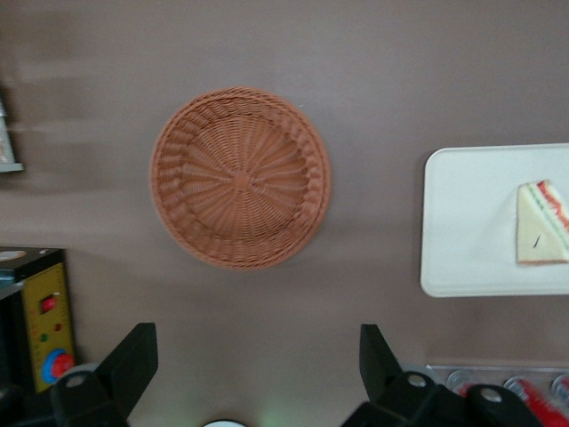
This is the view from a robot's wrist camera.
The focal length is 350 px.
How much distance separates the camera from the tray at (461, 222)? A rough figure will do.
roughly 60 cm
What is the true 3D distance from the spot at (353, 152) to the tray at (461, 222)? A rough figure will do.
roughly 23 cm
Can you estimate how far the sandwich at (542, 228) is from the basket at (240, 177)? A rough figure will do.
roughly 53 cm
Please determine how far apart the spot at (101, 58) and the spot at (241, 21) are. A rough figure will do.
roughly 25 cm
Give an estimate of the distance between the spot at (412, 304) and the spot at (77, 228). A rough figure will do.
roughly 64 cm
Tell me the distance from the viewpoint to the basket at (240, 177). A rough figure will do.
roughly 59 cm
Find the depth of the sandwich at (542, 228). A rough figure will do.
roughly 60 cm
